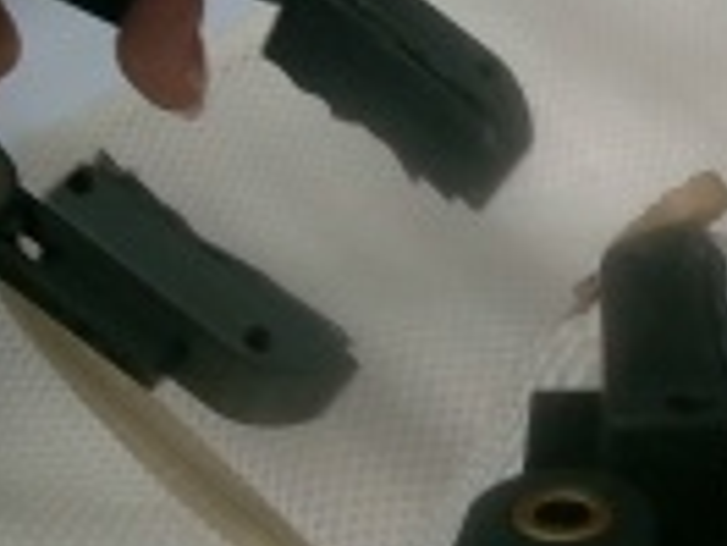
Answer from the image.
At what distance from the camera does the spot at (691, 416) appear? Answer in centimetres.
Around 7.8cm.
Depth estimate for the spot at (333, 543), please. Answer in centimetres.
The depth is 28.0cm.
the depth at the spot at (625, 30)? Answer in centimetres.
The spot at (625, 30) sits about 37.2cm away.
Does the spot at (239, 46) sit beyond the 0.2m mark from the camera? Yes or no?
yes
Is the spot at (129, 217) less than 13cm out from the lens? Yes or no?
no
